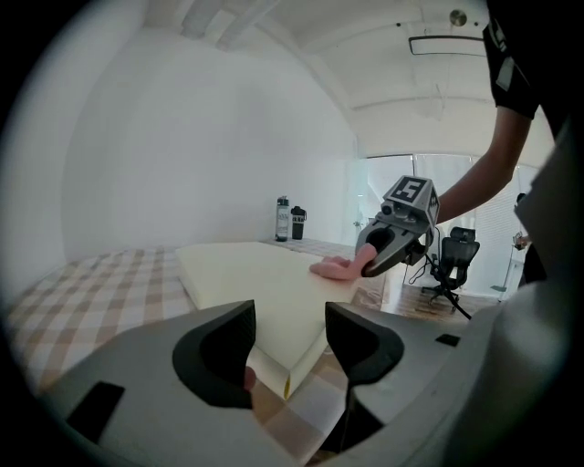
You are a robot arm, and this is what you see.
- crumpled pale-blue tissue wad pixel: Not visible
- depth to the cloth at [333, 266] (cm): 18.5
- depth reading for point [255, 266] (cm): 18.8
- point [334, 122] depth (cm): 127.6
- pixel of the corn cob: Not in this picture
